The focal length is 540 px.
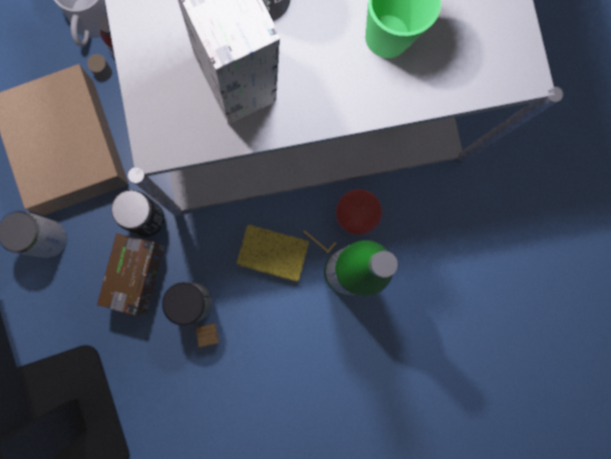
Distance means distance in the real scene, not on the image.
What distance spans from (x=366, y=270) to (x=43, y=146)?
1.843ft

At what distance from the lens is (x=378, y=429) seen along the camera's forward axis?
908mm

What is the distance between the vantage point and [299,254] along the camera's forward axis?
2.964ft

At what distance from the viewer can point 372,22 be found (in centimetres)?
58.7

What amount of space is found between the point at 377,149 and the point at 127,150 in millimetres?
438

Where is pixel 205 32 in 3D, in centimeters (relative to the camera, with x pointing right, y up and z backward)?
(-9.0, 17.5, -47.7)

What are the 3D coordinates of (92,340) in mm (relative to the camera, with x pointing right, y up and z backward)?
(-366, -191, -887)

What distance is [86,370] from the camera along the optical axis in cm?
87.1

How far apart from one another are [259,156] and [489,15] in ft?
1.350

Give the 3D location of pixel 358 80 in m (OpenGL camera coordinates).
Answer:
(0.062, 0.175, -0.651)

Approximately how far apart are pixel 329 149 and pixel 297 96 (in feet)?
0.985

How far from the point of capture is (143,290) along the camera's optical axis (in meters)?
0.829

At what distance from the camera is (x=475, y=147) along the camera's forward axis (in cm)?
88.1

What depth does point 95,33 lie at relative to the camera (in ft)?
3.060

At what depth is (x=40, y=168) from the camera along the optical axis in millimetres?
838

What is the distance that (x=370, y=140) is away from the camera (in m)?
0.945
